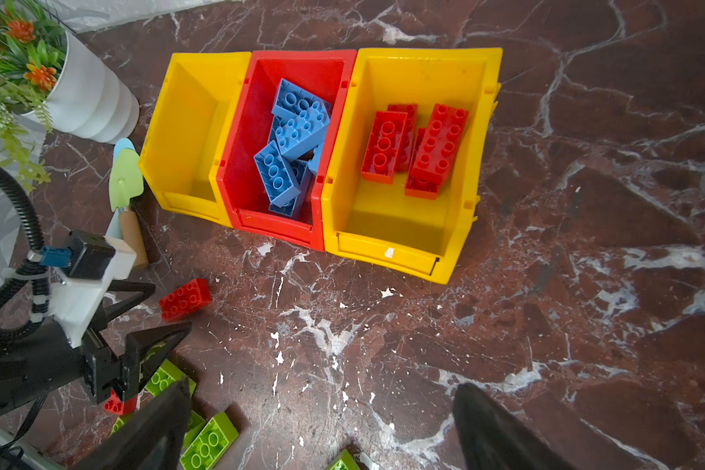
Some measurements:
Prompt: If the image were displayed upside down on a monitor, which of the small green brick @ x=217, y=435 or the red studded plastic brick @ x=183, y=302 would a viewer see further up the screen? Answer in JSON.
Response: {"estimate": "the small green brick"}

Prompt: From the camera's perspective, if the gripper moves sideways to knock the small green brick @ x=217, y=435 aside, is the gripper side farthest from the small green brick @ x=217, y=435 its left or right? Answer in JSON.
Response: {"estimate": "right"}

